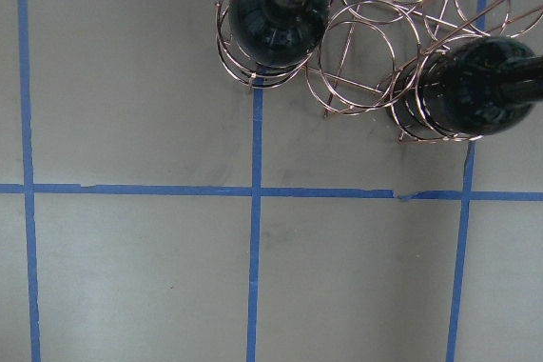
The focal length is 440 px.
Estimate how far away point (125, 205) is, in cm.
47.5
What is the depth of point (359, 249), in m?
0.496
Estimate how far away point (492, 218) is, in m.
0.499
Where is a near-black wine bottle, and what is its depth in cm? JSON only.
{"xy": [277, 32], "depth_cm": 29.3}
